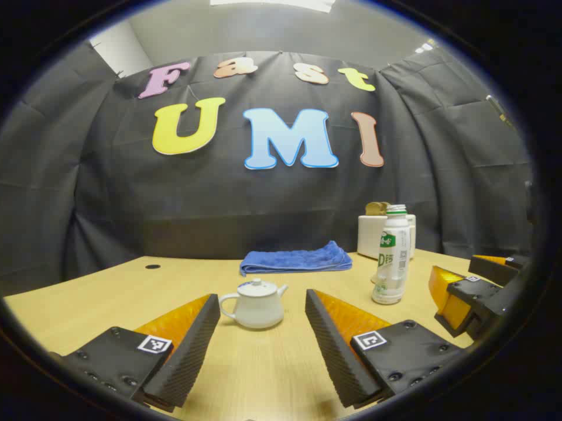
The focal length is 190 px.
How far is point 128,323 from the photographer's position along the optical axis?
0.17 m

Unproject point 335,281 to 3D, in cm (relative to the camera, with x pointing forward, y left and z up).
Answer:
(43.3, -14.5, -20.3)

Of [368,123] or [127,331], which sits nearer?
[127,331]

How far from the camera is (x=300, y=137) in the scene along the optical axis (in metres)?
0.71

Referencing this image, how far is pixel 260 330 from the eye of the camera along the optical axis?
23.1 cm

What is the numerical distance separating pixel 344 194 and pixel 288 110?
18.84 inches

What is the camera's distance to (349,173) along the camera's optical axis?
0.73 m

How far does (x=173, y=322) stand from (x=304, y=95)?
0.99 metres

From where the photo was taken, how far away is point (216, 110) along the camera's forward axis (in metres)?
0.68

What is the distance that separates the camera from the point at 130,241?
1.977 ft

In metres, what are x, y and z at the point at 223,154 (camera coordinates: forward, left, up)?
(0.671, 0.218, 0.252)

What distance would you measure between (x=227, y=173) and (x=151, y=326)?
655 mm

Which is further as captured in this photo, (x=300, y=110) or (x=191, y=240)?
(x=300, y=110)

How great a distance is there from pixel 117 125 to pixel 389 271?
127.1cm

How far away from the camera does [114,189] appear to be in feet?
1.93

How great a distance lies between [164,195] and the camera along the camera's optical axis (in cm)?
62.9

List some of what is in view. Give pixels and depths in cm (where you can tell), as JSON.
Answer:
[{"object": "water bottle", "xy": [392, 257]}, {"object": "little white teapot", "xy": [257, 304], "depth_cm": 23.8}, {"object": "wooden table", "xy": [256, 373]}]
